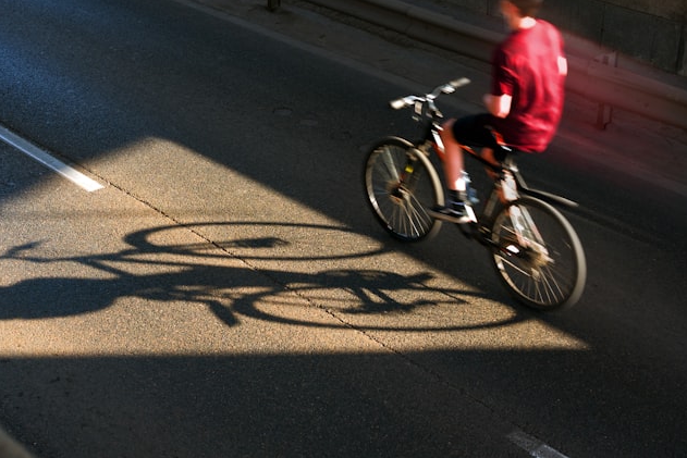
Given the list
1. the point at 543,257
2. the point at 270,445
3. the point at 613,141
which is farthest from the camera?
the point at 613,141

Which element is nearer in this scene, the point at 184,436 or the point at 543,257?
the point at 184,436

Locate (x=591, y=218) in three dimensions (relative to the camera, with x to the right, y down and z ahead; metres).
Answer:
(1.79, -0.08, 8.30)

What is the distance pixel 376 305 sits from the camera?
7.15 metres

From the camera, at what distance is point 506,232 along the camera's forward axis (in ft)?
23.5

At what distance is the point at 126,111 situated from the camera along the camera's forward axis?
10.0 m

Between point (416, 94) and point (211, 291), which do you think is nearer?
point (211, 291)

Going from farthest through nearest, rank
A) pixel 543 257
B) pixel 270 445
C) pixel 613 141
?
pixel 613 141 > pixel 543 257 > pixel 270 445

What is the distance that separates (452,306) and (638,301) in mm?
1163

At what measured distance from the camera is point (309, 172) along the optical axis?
8.86 m

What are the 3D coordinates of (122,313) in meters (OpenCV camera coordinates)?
(-1.38, 0.53, 6.99)

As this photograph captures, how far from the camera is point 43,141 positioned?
9.38m

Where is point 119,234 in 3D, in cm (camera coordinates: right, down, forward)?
(-158, 4, 794)

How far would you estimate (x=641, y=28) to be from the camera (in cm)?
1103

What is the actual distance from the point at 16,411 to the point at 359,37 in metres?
7.11

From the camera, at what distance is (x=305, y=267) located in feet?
24.8

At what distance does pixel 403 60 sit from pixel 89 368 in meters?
6.07

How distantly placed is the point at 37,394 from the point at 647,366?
3.44m

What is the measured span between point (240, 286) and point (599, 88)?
12.5 ft

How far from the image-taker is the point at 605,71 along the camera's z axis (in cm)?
942

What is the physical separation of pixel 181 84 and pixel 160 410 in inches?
205

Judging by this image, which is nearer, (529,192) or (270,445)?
(270,445)

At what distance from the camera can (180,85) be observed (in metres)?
10.6
